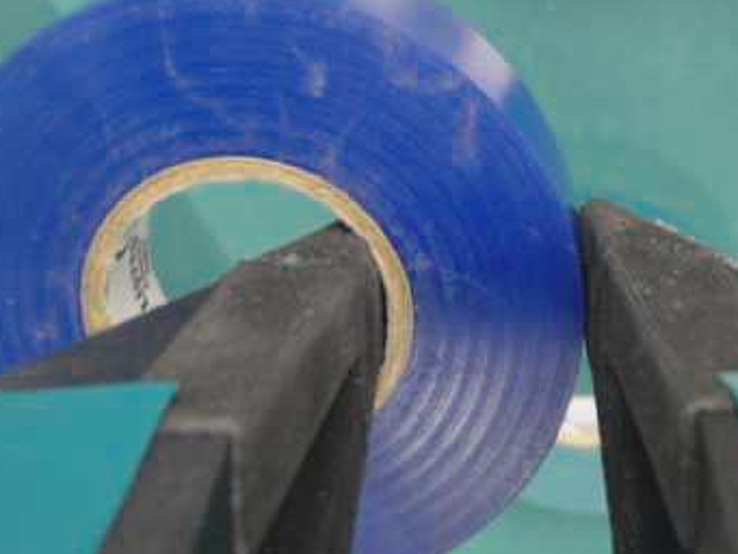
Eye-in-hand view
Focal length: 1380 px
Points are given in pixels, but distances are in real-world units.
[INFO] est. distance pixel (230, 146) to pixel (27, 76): 20 millimeters.
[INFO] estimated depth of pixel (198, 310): 112 millimeters.
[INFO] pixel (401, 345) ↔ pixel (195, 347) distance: 44 millimeters.
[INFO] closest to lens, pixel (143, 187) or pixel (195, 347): Pixel (195, 347).
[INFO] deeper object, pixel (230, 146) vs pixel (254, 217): Pixel (254, 217).
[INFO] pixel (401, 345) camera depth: 143 millimeters.
